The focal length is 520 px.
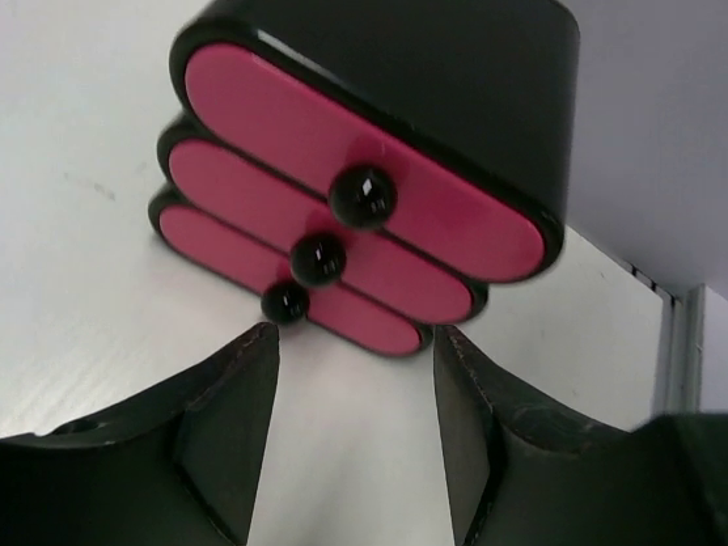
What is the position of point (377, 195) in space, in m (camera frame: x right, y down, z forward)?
(0.006, -0.033, 0.220)

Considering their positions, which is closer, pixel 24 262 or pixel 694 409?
pixel 24 262

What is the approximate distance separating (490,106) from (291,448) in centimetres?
22.4

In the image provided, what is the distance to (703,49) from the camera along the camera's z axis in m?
0.43

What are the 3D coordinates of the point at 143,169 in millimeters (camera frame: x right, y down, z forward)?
(-153, -72, 359)

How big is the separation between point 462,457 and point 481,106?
182mm

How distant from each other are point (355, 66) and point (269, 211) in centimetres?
9.2

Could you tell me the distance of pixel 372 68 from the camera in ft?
0.71

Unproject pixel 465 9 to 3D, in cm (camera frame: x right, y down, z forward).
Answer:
(5.4, -13.9, 27.0)

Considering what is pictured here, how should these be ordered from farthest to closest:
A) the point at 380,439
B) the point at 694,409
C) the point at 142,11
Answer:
the point at 694,409 → the point at 142,11 → the point at 380,439

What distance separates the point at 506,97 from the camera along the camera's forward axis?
0.25m

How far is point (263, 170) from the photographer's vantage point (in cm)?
25.2

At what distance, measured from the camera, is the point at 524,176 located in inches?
8.91

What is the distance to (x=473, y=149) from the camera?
0.721ft

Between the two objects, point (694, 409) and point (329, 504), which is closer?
point (329, 504)

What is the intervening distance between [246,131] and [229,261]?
11.1 centimetres

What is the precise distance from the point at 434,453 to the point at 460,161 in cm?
21.8

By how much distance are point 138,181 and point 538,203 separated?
26.6 cm

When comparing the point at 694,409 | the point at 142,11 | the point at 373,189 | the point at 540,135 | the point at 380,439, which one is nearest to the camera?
the point at 373,189

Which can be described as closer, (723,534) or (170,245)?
(723,534)

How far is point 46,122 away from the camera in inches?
13.56

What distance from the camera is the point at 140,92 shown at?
1.271ft

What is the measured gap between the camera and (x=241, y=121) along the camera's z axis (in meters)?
0.23
